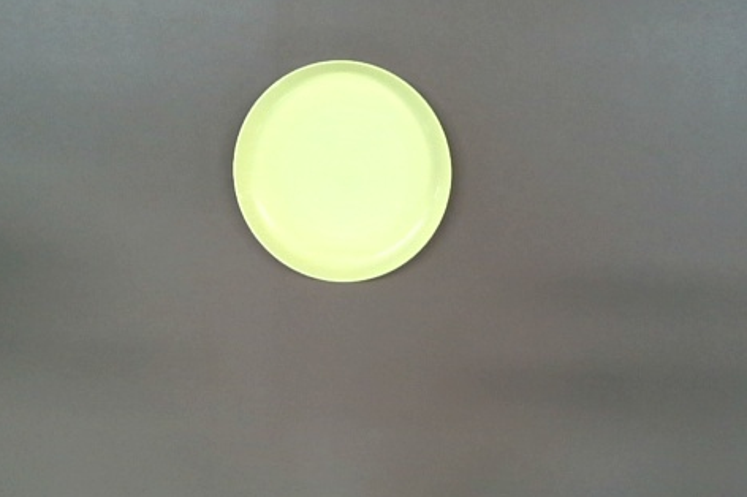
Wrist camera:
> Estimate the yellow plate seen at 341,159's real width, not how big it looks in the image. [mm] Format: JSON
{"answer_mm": 184}
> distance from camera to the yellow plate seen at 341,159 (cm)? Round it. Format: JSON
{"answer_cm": 53}
